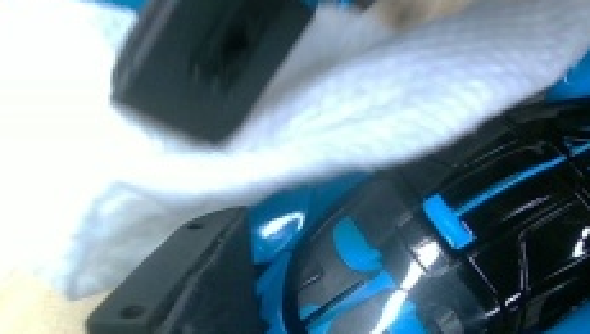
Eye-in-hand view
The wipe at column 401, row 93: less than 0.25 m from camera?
yes
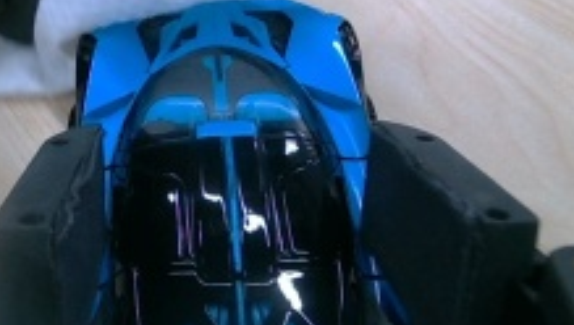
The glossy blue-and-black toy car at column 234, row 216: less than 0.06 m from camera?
no
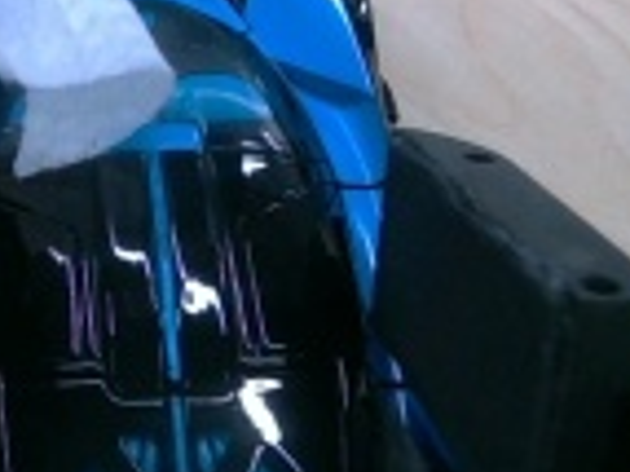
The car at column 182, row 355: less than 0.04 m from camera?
no
